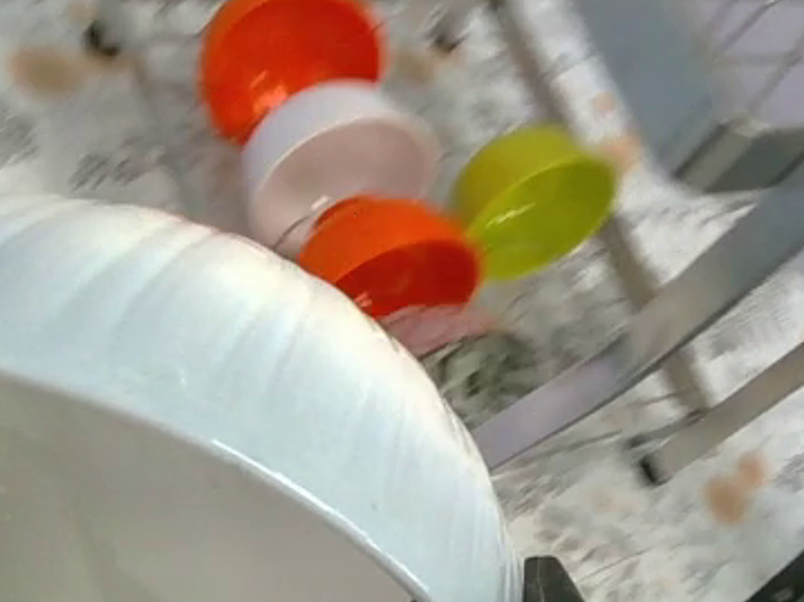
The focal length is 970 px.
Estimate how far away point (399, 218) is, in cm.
49.5
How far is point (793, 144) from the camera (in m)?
0.276
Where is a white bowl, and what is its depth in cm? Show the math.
Position in the image: (339, 146)
Opposite edges: (247, 196), (418, 118)
Apparent span = √((418 − 247)² + (196 − 118)²) = 188 px
Physical span ≈ 10.2 cm
Depth = focal length × physical span ÷ apparent span = 970 × 10.2 ÷ 188 = 52.6 cm
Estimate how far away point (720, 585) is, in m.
0.671
